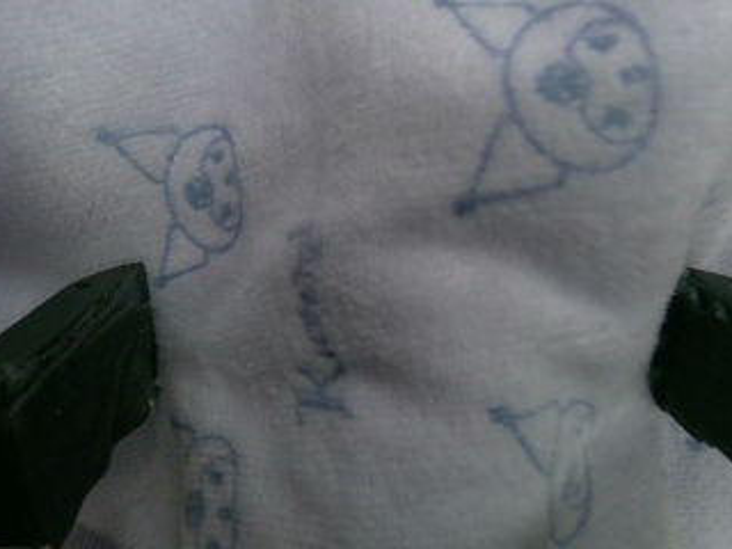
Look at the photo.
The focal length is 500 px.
1. At which pixel can you see the white cloth, and how far away, in centimeters?
<390, 284>, 8cm
